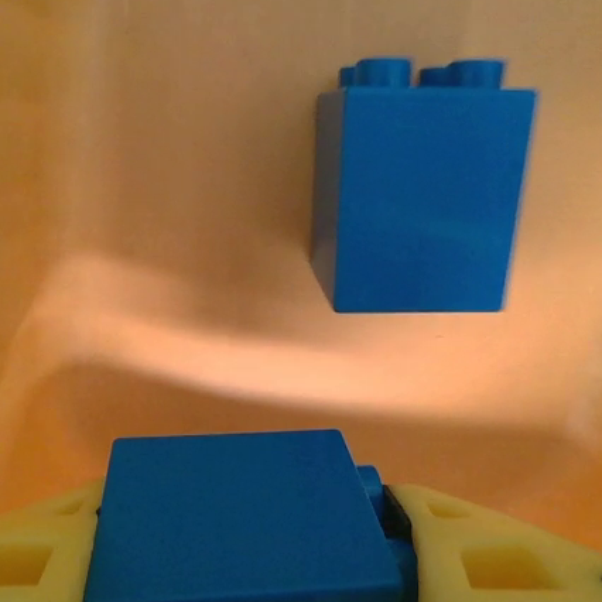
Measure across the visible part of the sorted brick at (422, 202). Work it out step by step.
Physical size ~ 4.5 cm
Edge pixels: (419, 311), (427, 68)
Size in the image = sqrt((427 - 419)**2 + (311 - 68)**2) = 243 px
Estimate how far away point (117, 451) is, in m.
0.085
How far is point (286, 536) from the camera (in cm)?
6.9
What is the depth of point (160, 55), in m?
0.115
